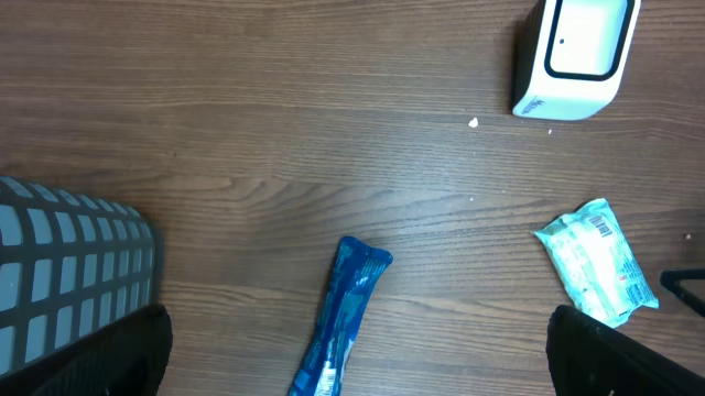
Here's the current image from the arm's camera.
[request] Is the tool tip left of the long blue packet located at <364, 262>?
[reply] Yes
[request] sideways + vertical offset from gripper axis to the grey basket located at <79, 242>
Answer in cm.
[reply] Left: 19.9 cm / down: 6.9 cm
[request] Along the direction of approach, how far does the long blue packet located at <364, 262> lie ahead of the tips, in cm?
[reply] Approx. 23.8 cm
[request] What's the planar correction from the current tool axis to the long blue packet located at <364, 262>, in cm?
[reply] Right: 1.0 cm / down: 15.2 cm
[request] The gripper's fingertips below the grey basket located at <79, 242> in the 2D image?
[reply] Yes
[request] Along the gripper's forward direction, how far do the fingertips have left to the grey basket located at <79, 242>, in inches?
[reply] Approx. 5.7 in
